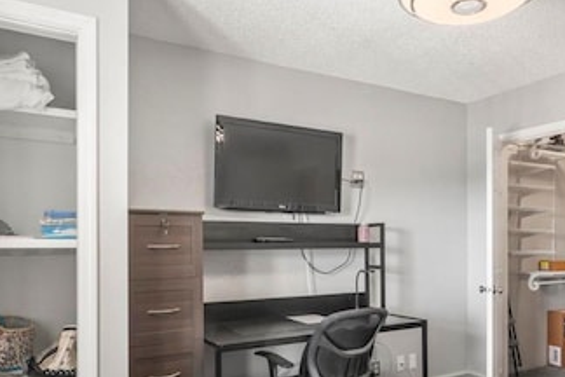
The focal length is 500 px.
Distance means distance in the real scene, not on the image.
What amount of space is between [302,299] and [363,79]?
1755mm

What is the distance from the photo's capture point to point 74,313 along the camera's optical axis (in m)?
2.54

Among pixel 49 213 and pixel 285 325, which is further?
pixel 285 325

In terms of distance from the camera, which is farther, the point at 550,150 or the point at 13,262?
the point at 550,150

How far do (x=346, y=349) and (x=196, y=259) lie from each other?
928mm

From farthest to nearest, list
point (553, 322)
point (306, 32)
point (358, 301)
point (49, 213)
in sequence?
point (553, 322) → point (358, 301) → point (306, 32) → point (49, 213)

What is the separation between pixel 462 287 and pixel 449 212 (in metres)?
0.68

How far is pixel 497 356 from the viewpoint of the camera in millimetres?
3497

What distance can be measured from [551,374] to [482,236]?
154 cm

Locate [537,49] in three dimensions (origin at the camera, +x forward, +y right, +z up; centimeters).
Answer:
(326, 166, 88)

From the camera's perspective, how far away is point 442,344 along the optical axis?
414 cm

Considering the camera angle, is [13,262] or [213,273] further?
[213,273]

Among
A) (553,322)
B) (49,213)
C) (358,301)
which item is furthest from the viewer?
(553,322)

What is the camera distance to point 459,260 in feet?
14.2

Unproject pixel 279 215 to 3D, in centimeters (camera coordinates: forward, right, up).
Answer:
(357, -1, -20)

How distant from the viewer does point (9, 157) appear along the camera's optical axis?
2470 millimetres

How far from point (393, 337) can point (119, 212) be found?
255 cm

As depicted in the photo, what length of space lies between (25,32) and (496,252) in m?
3.12

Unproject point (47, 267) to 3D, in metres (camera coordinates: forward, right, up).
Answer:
(2.51, -1.14, -0.40)

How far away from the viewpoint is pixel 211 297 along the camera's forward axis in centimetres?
329

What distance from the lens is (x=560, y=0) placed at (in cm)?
261

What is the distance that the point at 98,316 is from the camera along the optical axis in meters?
2.09

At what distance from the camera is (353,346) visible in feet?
8.50
